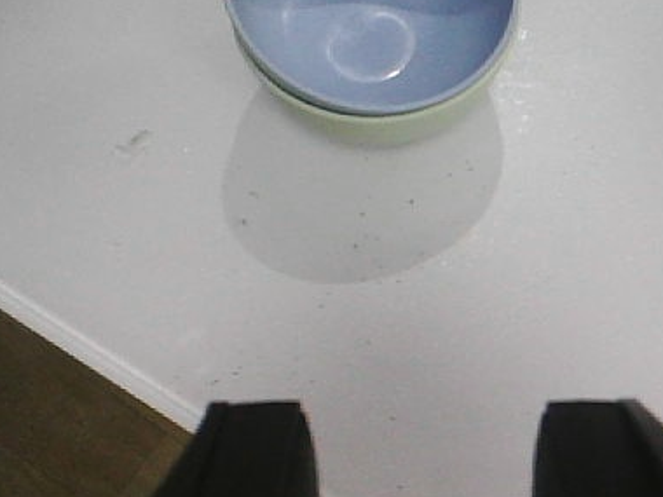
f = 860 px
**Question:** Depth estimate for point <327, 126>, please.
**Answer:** It's roughly 15.2 inches from the lens.

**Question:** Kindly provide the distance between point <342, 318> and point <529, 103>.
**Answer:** The distance is about 5.9 inches.

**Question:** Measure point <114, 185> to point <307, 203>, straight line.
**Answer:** Looks like 3.8 inches.

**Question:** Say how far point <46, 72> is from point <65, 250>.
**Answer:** roughly 4.2 inches

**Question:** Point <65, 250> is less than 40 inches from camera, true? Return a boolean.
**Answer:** true

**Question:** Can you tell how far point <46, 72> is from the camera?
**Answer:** 18.3 inches.

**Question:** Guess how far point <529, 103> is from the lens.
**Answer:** Close to 17.2 inches.

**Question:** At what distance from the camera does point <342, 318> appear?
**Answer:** The depth is 15.5 inches.

